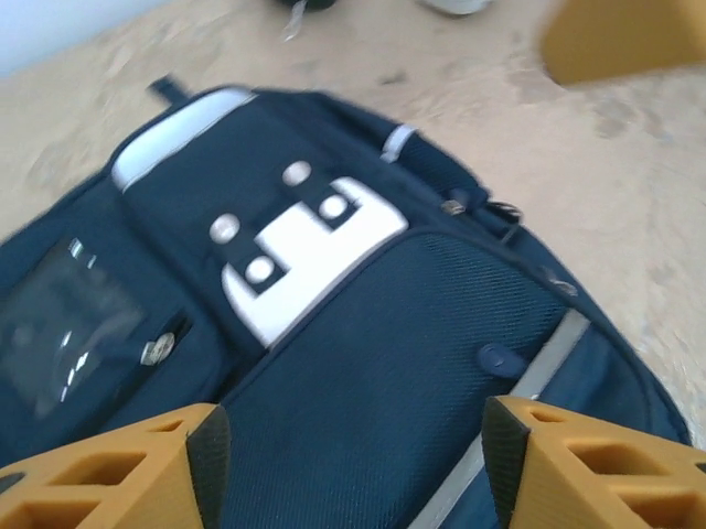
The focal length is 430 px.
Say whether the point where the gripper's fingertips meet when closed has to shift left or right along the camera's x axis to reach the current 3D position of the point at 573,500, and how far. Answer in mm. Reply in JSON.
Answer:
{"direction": "right", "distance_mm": 30}

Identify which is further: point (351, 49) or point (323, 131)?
point (351, 49)

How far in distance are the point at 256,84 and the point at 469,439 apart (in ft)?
1.289

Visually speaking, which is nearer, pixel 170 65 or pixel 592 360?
pixel 592 360

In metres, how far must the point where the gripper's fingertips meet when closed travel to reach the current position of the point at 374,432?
0.111

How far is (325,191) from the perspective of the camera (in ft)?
0.900

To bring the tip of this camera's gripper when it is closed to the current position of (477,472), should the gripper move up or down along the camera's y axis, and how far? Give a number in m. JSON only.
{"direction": "down", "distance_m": 0.049}

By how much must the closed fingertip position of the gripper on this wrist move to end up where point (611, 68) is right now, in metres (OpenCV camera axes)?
(0.057, -0.077, 0.000)

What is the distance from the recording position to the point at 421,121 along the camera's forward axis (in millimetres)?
423

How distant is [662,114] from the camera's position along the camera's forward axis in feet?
1.439

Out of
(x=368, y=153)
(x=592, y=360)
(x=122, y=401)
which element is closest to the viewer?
(x=592, y=360)

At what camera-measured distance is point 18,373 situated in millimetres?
245

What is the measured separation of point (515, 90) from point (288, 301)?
1.168ft

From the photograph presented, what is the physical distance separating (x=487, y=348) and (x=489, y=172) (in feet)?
0.796

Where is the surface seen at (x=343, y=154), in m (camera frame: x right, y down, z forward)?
(-0.003, -0.072, 0.291)

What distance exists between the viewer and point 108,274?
0.268 metres

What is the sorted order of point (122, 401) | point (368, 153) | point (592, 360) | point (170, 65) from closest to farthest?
point (592, 360) < point (122, 401) < point (368, 153) < point (170, 65)

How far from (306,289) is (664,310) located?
29.2cm

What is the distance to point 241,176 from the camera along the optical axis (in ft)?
0.931

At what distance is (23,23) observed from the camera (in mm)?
468

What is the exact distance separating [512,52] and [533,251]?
312mm

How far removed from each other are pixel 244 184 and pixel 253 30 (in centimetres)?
29.1

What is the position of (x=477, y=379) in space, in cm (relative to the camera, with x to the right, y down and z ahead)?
(5.8, 5.4, 19.5)

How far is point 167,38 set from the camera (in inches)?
18.51

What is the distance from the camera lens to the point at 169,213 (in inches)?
10.88

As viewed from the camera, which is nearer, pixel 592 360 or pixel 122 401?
pixel 592 360

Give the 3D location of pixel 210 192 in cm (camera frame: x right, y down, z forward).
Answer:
(-9.0, -4.5, 28.0)
